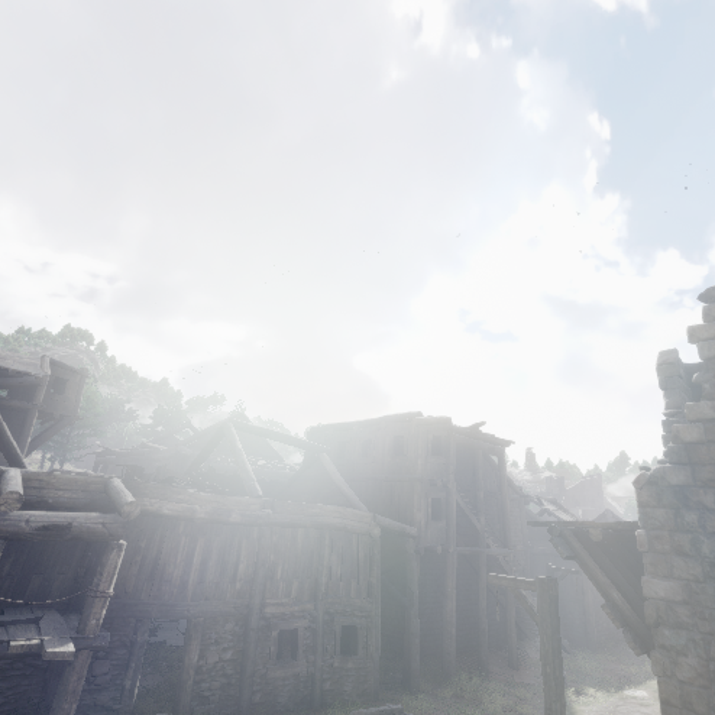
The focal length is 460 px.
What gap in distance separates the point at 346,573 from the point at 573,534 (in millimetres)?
8851

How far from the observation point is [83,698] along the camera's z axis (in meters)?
12.0

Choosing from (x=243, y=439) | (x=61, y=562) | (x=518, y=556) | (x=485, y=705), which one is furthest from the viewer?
(x=243, y=439)

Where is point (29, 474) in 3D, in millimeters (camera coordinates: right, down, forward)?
(-8140, 2897, 12301)

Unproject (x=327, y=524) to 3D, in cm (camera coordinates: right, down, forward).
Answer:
(-99, 596, 1700)

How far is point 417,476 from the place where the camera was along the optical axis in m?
20.8

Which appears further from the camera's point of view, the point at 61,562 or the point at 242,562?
the point at 242,562

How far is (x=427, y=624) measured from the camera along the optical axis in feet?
72.9

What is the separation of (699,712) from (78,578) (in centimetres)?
1354

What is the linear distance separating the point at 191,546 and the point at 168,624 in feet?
25.9

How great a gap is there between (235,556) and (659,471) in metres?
12.0

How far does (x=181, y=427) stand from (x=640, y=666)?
120 ft

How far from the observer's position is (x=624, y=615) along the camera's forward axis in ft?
31.0

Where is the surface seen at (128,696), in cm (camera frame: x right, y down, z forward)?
(-567, 846, 1244)

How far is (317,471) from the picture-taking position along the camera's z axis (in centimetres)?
2240

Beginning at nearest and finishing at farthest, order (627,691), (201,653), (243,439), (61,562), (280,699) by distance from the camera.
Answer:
1. (61,562)
2. (201,653)
3. (280,699)
4. (627,691)
5. (243,439)

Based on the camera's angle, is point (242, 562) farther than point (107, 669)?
Yes

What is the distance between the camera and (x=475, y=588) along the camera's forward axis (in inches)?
981

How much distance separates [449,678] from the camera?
763 inches

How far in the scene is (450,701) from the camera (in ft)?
57.3

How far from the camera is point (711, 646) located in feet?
26.3

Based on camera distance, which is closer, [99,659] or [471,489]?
[99,659]

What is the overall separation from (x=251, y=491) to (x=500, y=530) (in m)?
17.1
